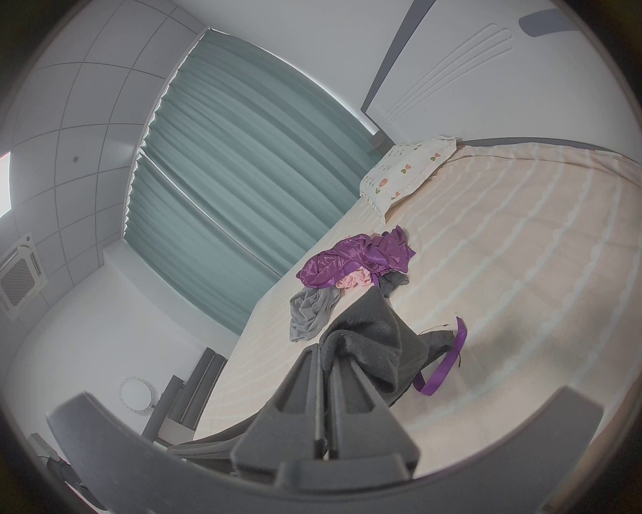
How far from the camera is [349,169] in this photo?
1.451 m

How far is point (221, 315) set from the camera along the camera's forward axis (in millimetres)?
2452

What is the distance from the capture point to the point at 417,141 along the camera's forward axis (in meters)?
0.747

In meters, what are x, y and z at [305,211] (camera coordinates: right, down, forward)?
(-0.146, -0.444, 1.643)

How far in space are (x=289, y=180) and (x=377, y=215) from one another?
1.071m

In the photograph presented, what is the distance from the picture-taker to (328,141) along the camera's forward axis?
134.4cm

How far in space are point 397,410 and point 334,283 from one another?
1.331 ft

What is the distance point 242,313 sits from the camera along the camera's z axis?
238.5cm

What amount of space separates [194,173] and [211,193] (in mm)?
310

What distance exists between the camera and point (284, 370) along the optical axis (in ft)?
1.683

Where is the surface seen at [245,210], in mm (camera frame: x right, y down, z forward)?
(-769, -477, 1669)

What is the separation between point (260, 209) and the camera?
1.659 metres

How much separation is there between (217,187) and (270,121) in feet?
2.783

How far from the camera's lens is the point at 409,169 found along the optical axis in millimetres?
593

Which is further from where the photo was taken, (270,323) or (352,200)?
(352,200)

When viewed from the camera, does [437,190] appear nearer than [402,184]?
Yes

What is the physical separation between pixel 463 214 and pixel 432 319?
0.880 feet

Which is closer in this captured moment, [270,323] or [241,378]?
[241,378]

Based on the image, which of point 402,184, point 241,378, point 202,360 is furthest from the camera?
point 202,360

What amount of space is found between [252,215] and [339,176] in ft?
3.076

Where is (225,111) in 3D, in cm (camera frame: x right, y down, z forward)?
(-91.2, -138.8, 121.5)

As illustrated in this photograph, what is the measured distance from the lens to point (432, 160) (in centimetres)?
54.1

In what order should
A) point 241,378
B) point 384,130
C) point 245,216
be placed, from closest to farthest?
point 241,378 < point 384,130 < point 245,216
